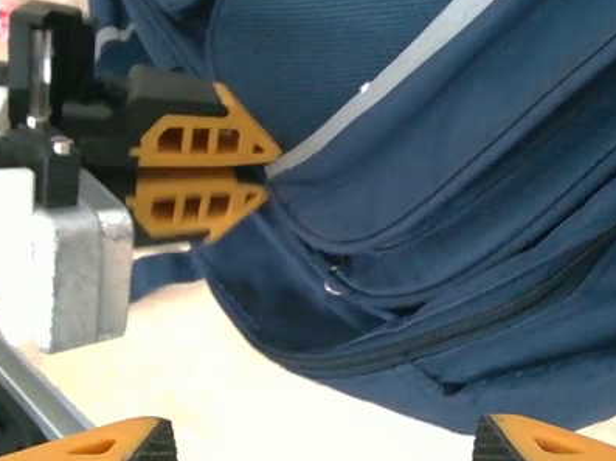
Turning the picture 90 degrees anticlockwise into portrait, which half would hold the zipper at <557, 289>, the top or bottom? top
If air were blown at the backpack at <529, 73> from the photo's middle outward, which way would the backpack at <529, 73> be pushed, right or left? right
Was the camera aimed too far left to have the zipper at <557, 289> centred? yes
